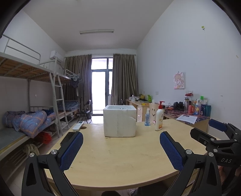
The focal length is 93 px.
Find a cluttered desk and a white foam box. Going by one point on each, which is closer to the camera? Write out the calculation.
Cluttered desk: at (192, 114), depth ≈ 94.3 cm
White foam box: at (120, 121), depth ≈ 49.1 cm
Compare the depths: 49.1 < 94.3
Closer: white foam box
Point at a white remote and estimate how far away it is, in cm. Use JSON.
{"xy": [78, 125], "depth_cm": 61.5}
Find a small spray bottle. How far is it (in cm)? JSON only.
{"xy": [147, 117], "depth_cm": 68.8}
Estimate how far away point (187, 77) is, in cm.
121.7
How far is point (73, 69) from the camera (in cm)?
352.5
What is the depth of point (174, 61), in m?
1.49
